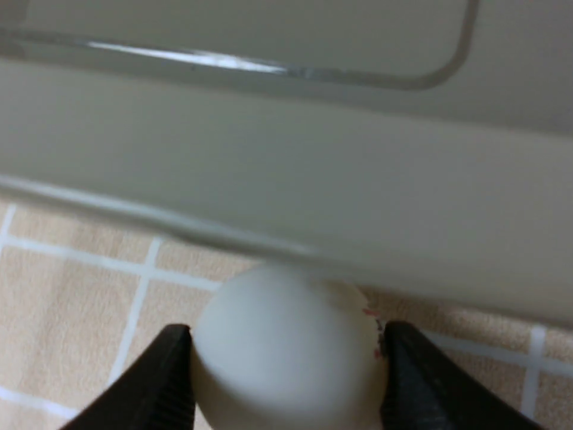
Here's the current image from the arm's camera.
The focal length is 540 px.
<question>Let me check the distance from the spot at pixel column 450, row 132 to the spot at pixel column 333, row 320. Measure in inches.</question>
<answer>2 in.</answer>
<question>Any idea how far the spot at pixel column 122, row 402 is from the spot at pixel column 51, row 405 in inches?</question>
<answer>3 in.</answer>
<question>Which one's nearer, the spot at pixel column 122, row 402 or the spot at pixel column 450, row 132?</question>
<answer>The spot at pixel column 450, row 132.</answer>
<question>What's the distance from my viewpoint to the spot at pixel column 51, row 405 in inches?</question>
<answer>6 in.</answer>
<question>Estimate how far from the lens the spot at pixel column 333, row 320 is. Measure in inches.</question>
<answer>4 in.</answer>
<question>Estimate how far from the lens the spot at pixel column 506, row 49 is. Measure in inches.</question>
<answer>6 in.</answer>
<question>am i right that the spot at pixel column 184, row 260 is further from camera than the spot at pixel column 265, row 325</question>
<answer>Yes.</answer>
